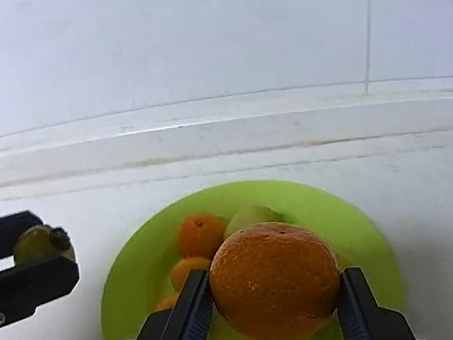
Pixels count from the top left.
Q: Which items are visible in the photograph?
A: Oranges, other fruit, a plate and gripper jaws
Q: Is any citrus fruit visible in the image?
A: Yes, it is.
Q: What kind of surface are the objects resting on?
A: A white, flat surface
Q: Any idea how wide the large orange at 274,281 is in cm?
A: About 4.0 centimeters, judging by the image.
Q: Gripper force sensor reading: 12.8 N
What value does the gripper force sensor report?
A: 12.8 N
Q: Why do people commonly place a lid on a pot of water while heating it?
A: A lid traps heat, so the water comes to a boil more quickly.
